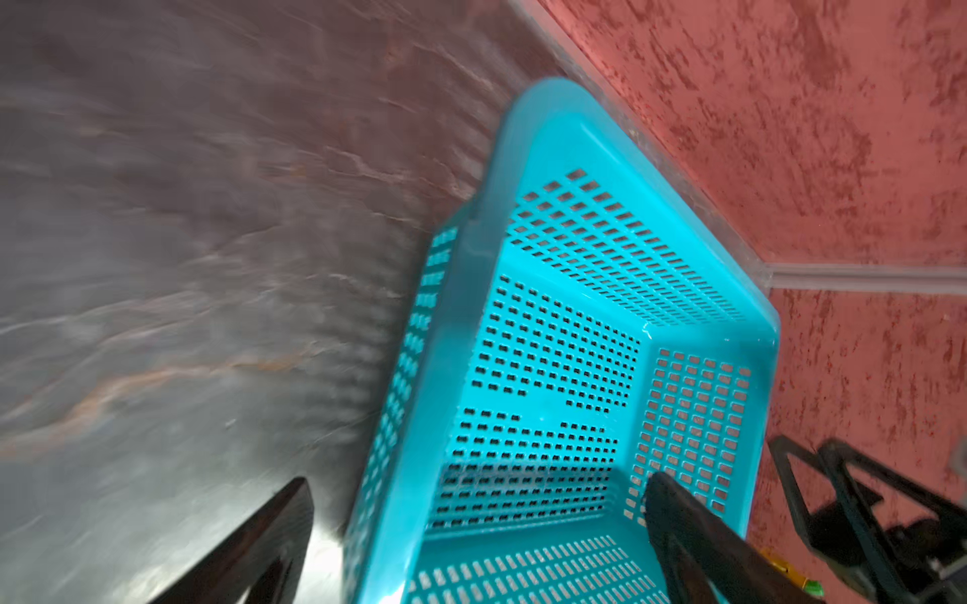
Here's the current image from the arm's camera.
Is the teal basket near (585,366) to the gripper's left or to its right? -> Right.
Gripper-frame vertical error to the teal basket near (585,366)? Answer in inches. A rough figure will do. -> Move 4 inches down.
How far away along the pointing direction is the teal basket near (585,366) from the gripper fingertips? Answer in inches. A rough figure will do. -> About 7 inches along the axis.
